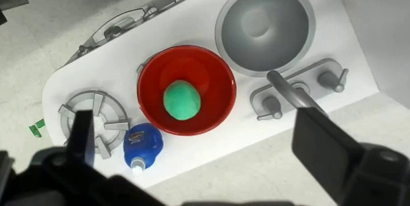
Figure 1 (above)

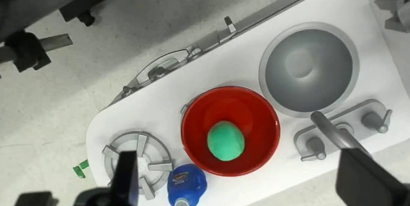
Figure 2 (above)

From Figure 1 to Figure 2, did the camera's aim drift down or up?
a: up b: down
a: up
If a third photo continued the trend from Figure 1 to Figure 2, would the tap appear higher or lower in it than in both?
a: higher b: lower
b: lower
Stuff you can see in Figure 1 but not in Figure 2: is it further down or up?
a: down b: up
a: down
